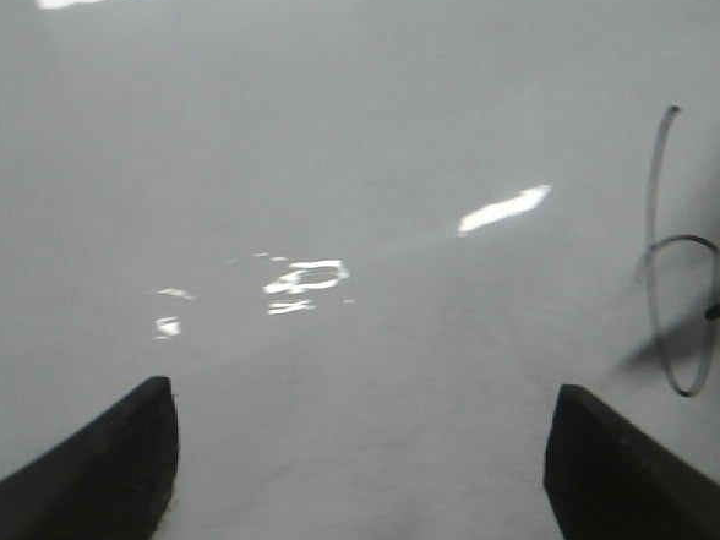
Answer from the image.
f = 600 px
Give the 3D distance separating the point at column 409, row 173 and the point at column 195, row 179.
Around 7.4 cm.

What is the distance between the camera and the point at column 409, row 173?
The camera is 21.5 cm from the point at column 409, row 173.

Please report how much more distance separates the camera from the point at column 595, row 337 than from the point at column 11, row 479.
The point at column 595, row 337 is farther by 16.8 cm.

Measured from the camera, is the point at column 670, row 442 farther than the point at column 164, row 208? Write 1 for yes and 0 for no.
1

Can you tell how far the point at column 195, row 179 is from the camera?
18.7 cm, roughly.

